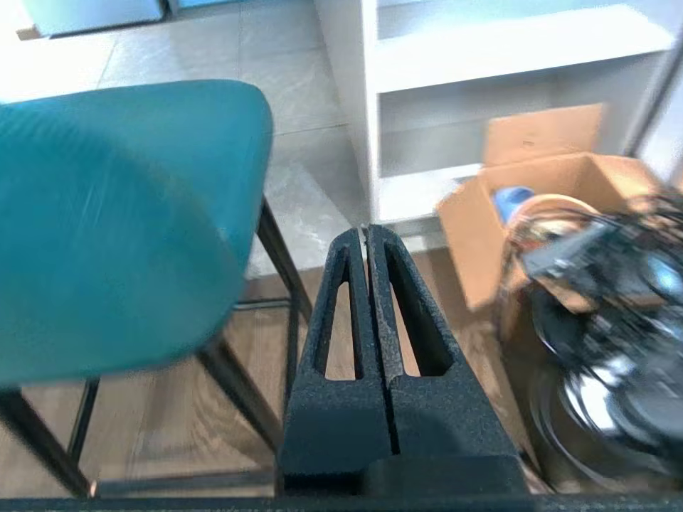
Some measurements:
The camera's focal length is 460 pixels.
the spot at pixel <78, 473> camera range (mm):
703
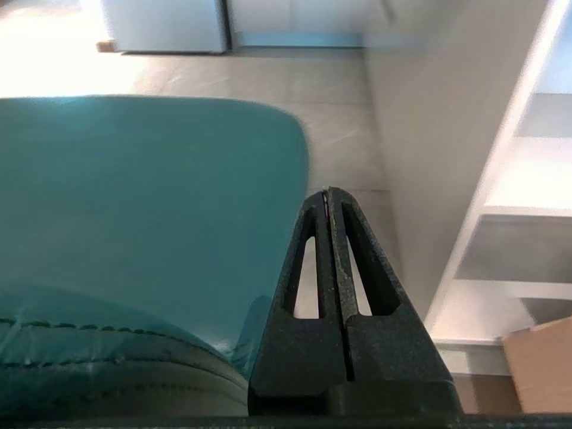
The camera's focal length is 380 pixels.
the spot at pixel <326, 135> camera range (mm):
1446
